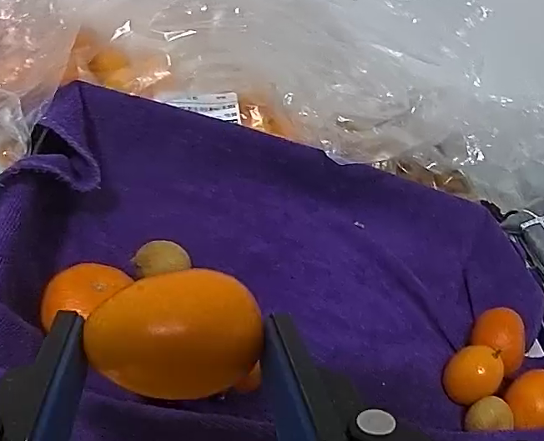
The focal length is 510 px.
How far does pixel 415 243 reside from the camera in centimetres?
35.4

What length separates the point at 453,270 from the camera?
13.15 inches

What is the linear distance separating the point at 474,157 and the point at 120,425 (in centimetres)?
31.3

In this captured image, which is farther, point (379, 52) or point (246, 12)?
point (379, 52)

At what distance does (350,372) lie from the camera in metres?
0.241

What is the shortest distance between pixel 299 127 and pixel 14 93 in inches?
7.27

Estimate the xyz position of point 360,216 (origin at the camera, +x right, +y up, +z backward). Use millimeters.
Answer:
(61, 2, -351)

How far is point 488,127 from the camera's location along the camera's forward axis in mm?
371

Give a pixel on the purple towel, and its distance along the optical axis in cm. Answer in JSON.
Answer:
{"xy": [314, 217], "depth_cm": 33.3}

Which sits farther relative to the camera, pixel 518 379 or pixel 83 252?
pixel 518 379

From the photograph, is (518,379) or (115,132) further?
(115,132)

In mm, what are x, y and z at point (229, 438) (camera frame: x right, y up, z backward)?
(-12, -70, -153)

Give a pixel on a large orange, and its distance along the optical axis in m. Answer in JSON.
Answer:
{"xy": [172, 331], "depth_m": 0.105}

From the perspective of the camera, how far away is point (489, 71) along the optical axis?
46.5 cm

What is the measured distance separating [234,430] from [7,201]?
0.404 feet

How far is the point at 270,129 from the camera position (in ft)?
1.110

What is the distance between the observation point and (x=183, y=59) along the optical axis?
0.312m

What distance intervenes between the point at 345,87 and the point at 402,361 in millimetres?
204

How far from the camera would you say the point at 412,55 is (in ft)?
1.248
